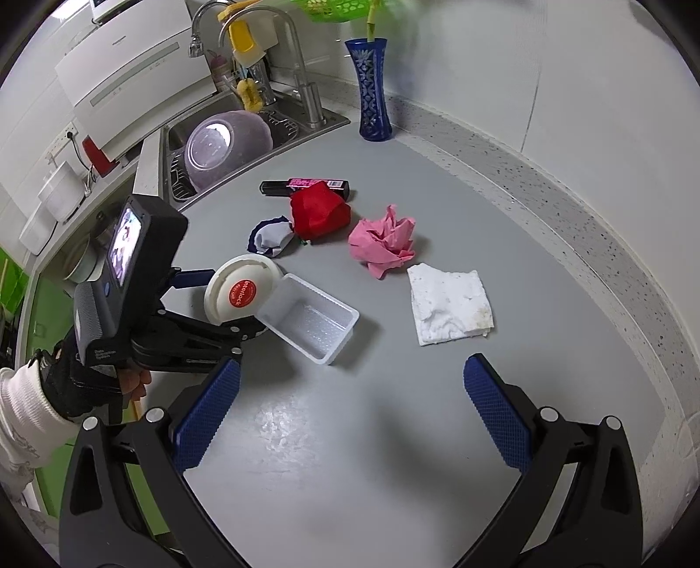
Q1. Along the viewing direction, how far away is the sink seen at column 299, row 135 in mm? Number only.
A1. 464

Q2. The foam seen at column 451, row 304 is less than 100 mm from camera, true? Return a boolean.
A2. False

Q3. The surface at column 539, row 315 and the surface at column 424, row 433: which of them is farther from the lens?
A3. surface at column 539, row 315

Q4. From the viewpoint of this shot, is the tray seen at column 313, row 323 under 100 mm away? Return a boolean.
A4. False

